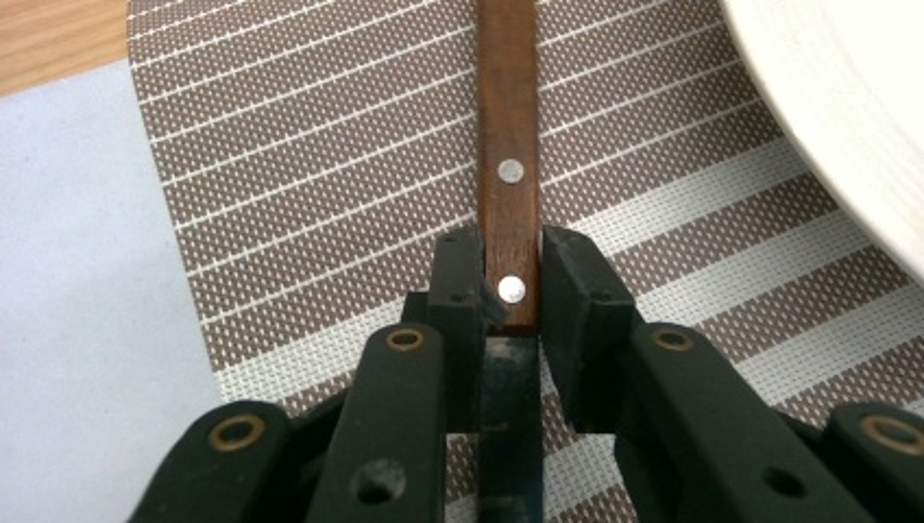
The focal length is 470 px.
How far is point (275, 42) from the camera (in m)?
0.135
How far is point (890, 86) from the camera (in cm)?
12.1
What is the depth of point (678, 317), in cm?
11.0
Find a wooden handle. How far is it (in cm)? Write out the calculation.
Location: (508, 68)
Edges: (480, 166), (537, 166)
Span in pixels = 537 - 480 = 57 px
True span ≈ 1.2 cm
Distance = focal length * true span / span in pixels = 470 * 1.2 / 57 = 9.9 cm
